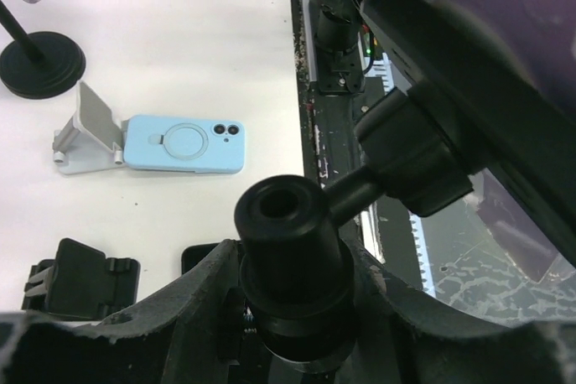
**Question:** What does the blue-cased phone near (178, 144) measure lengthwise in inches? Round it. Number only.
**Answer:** 6

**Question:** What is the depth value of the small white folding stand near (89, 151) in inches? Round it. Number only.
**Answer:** 18

